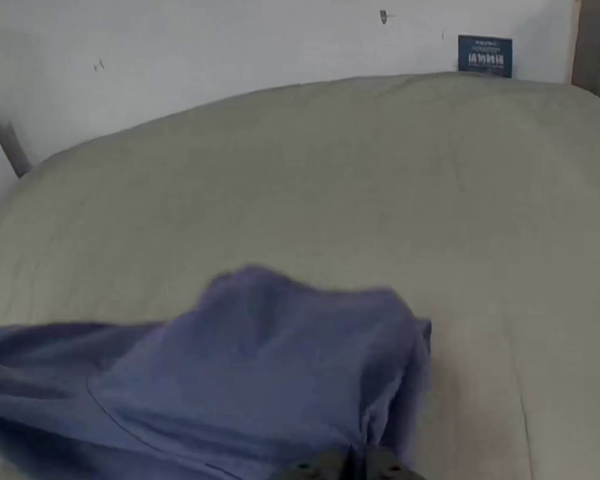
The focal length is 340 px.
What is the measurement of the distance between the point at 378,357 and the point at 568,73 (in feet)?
3.925

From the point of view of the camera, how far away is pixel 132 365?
215 millimetres

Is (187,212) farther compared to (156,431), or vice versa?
(187,212)

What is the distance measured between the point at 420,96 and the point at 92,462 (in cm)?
76.5

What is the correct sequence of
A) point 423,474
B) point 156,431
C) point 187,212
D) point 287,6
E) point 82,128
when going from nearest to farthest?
point 423,474 → point 156,431 → point 187,212 → point 287,6 → point 82,128

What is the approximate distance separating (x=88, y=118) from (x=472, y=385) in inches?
57.79

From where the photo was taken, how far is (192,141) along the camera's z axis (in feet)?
2.211

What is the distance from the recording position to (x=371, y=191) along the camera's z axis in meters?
0.374

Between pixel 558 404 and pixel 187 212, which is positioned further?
pixel 187 212

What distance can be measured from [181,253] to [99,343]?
0.452 feet

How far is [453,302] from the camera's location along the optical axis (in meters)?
0.238

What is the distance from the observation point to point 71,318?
32.3 centimetres

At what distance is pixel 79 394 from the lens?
0.691ft

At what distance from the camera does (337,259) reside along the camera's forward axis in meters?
0.300

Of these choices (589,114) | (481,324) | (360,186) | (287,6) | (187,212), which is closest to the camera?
(481,324)

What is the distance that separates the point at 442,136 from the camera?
46.3 cm

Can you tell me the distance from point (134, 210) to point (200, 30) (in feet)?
2.503

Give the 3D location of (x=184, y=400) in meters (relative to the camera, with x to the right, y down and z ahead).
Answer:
(-0.074, 0.093, 0.182)

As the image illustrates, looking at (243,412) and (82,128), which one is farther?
(82,128)

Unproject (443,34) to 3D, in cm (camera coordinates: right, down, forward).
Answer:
(38.9, -63.6, 83.8)

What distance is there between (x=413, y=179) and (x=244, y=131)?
0.385m

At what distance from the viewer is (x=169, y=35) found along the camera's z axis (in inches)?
37.09

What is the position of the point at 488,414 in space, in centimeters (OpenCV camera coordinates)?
(11.6, 10.7, 16.6)
